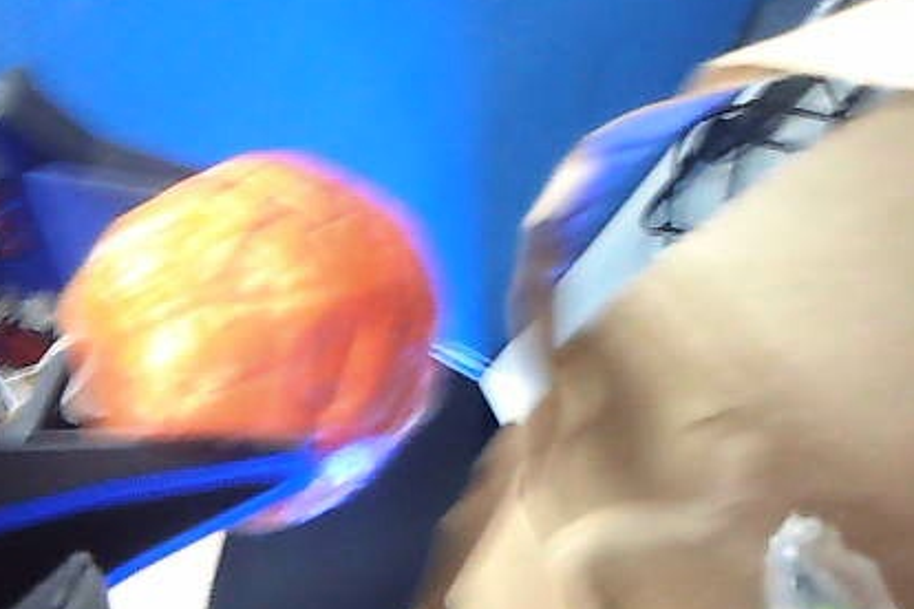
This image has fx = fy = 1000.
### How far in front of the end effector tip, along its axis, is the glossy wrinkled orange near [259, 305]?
Projected onto the approach axis, the distance from the fingertips to the glossy wrinkled orange near [259, 305] comes to 0.087 meters.

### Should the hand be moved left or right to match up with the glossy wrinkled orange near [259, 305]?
Compared with the jaws, the glossy wrinkled orange near [259, 305] is off to the left.

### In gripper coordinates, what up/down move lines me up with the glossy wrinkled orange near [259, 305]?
For the arm to point straight at the glossy wrinkled orange near [259, 305], its up/down shift in the tool frame is 0.040 meters down.

